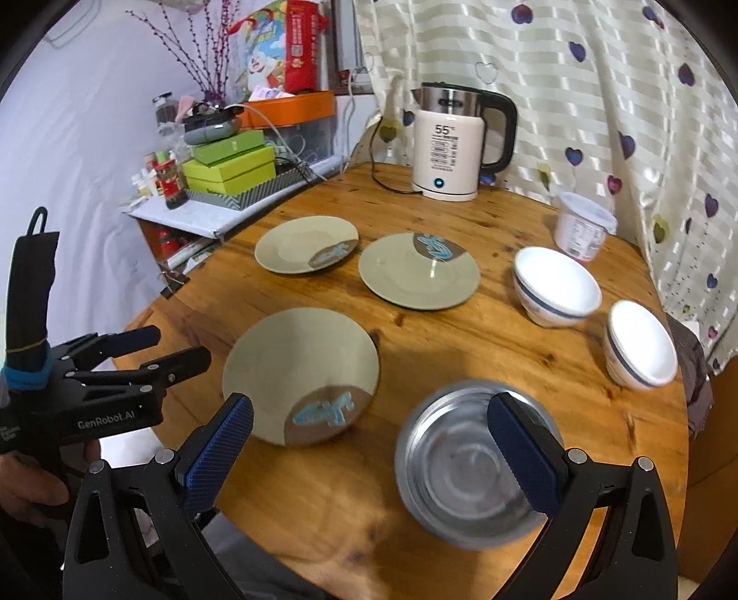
Looking through the camera, the spot at pixel (437,501) is about 17 centimeters away.
The spot at pixel (440,290) appears at a camera distance of 32 centimeters.
The spot at pixel (440,290) lies at a distance from the spot at pixel (263,468) of about 26 centimeters.
Measured from the camera, the farther of the spot at pixel (211,454) and the spot at pixel (377,460) is the spot at pixel (377,460).
As far as I can tell, the spot at pixel (263,468) is 20 centimeters from the camera.
The range from the camera to the spot at pixel (395,509) is 17 centimeters.
